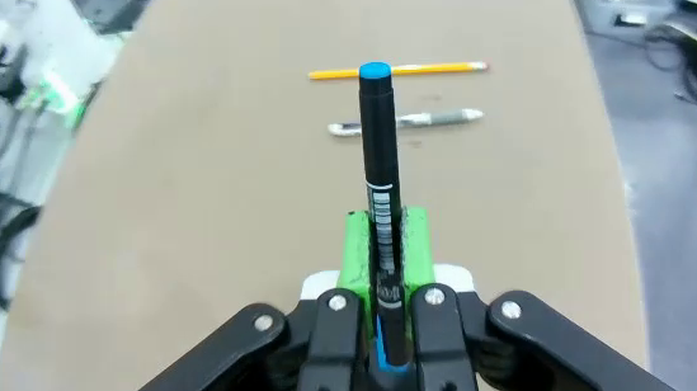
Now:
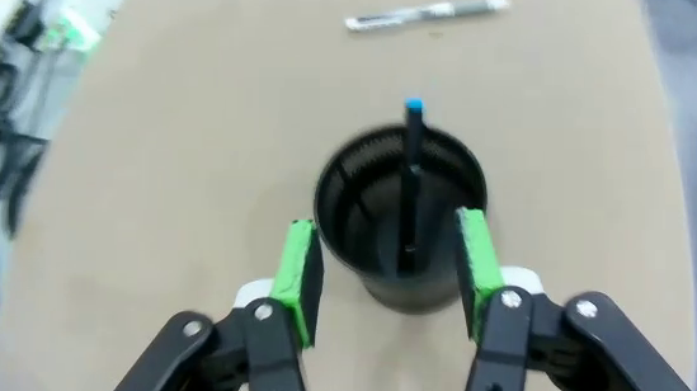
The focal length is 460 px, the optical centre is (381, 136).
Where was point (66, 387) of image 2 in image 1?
out of view
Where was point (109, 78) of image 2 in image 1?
[92, 161]
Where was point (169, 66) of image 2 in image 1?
[153, 157]
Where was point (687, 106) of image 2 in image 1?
[648, 170]
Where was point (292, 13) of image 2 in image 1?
[275, 112]
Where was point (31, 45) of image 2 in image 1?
[11, 102]
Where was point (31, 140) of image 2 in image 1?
[11, 200]
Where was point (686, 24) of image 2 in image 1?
[648, 89]
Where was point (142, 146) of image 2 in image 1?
[129, 238]
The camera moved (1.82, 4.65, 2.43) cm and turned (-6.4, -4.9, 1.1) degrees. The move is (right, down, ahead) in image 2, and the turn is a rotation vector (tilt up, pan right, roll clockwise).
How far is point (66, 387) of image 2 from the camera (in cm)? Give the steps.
Match in image 1: out of view, so can't triangulate
Depth ~ 27.6 cm
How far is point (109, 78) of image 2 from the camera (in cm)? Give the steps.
Match in image 1: (92, 161)
Lens distortion: too large to triangulate
Depth ~ 44.3 cm
